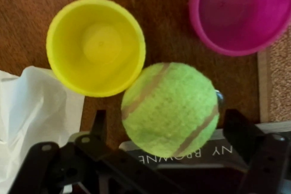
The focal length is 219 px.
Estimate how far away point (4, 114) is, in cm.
14.3
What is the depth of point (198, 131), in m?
0.123
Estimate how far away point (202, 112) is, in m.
0.122
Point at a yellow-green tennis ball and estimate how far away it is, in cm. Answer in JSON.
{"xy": [171, 110], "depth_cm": 12.0}
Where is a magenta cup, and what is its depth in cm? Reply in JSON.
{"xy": [222, 5], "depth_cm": 15.2}
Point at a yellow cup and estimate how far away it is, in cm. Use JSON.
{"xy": [101, 43], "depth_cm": 16.0}
